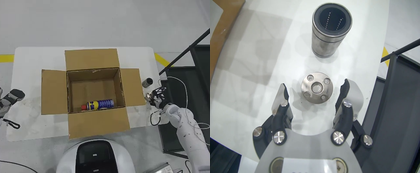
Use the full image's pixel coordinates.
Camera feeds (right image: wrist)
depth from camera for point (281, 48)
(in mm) about 164mm
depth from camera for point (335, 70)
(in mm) about 161mm
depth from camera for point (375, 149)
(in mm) about 333mm
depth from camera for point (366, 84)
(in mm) about 159mm
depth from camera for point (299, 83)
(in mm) about 161mm
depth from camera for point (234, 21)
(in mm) about 167mm
